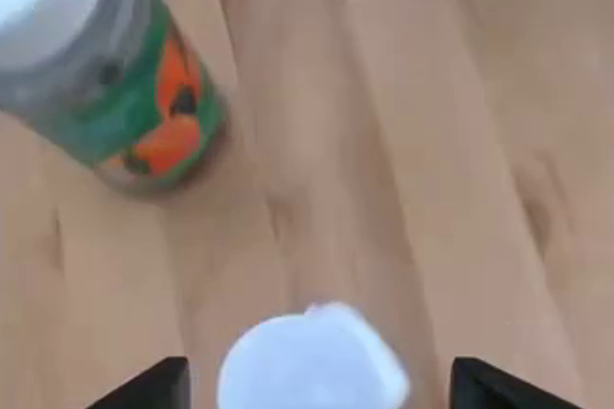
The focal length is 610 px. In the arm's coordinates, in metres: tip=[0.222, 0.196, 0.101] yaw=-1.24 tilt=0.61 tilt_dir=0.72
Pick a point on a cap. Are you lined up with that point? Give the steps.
Cap: pixel (310, 394)
Spot straight below the gripper: (357, 383)
Offset right in the image ≈ -0.011 m
Offset up in the image ≈ -0.002 m
Image right, in the arm's axes = (cos(yaw), sin(yaw)) = (cos(-1.24), sin(-1.24)) = (0.325, -0.946)
Image up, in the arm's axes = (-sin(yaw), cos(yaw)) = (0.946, 0.325)
Move = offset right × image right + offset up × image up = -0.011 × (0.325, -0.946) + (-0.002) × (0.946, 0.325) = (-0.005, 0.010) m
Target = tip + move = (0.222, 0.196) + (-0.005, 0.010) = (0.217, 0.206) m
Length of the move = √((-0.005)² + 0.010²) = 0.011 m
Lined up (within 0.02 m)? 0.011 < 0.02, so yes
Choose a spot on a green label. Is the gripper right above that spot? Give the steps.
Green label: pixel (124, 100)
Spot straight below the gripper: (357, 383)
Offset right in the image ≈ -0.071 m
Offset up in the image ≈ 0.088 m
Image right, in the arm's axes = (cos(yaw), sin(yaw)) = (cos(-1.24), sin(-1.24)) = (0.325, -0.946)
Image up, in the arm's axes = (-sin(yaw), cos(yaw)) = (0.946, 0.325)
Move = offset right × image right + offset up × image up = -0.071 × (0.325, -0.946) + 0.088 × (0.946, 0.325) = (0.060, 0.096) m
Target = tip + move = (0.222, 0.196) + (0.060, 0.096) = (0.282, 0.292) m
Length of the move = √(0.060² + 0.096²) = 0.113 m
Lined up (within 0.02 m)? 0.113 ≥ 0.02, so no
